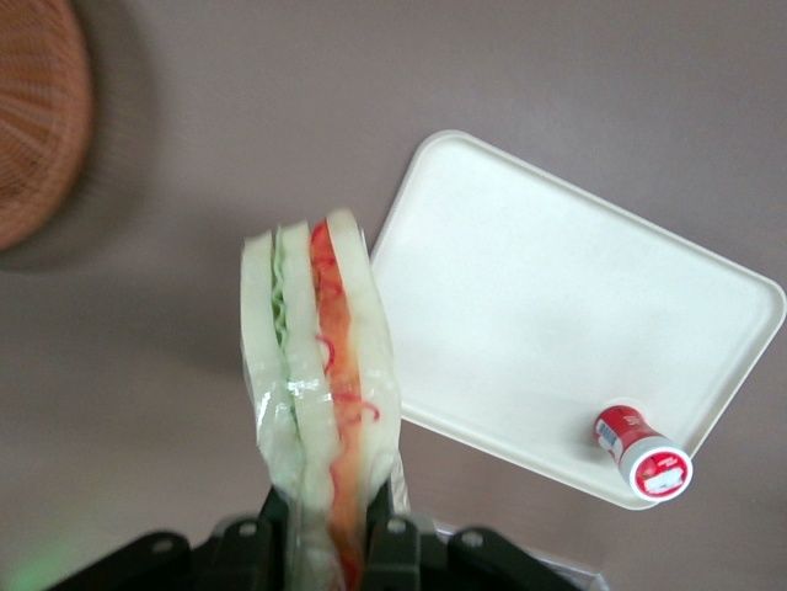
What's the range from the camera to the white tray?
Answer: 17.8 inches
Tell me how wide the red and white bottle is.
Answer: 1.9 inches
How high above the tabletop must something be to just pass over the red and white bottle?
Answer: 3.2 inches
